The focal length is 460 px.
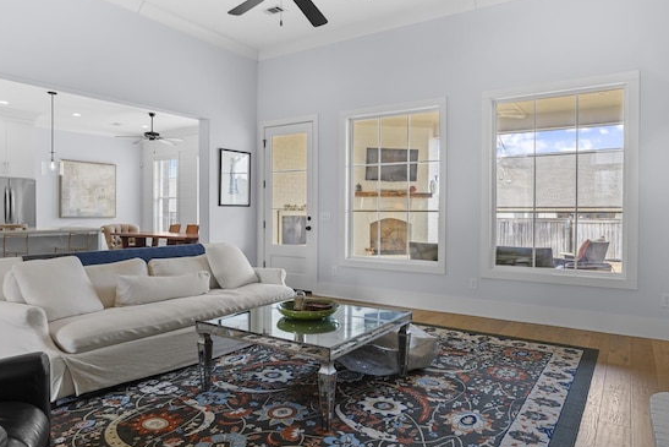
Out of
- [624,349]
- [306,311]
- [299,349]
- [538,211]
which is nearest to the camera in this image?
[299,349]

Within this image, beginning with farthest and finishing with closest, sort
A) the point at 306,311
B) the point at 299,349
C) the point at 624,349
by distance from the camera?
the point at 624,349
the point at 306,311
the point at 299,349

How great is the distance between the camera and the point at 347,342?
2404mm

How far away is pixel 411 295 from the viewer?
525 cm

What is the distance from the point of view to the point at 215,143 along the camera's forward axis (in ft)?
19.5

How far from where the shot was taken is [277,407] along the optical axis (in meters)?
2.54

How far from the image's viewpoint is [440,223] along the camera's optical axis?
504 cm

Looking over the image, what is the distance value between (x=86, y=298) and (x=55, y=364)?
67cm

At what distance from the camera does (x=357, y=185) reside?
225 inches

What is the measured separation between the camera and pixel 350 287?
18.8ft

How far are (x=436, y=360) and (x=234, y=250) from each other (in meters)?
2.15

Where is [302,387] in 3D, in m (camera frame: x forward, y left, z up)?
(2.82, 0.19, -1.01)

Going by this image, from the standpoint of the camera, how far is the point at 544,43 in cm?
444

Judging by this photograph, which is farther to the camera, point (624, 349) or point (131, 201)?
point (131, 201)

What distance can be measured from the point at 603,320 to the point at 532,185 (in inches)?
55.5

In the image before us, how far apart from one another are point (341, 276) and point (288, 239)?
0.99 metres

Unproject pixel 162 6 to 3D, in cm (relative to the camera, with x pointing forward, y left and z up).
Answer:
(506, 189, 238)

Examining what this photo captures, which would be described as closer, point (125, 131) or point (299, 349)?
point (299, 349)

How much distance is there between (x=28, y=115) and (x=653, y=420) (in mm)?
9963

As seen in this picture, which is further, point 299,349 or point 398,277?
point 398,277

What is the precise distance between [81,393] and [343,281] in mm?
3531

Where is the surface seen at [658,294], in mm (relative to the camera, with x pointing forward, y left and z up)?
(3955, -2791, -611)

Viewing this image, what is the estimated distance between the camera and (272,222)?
6439 mm
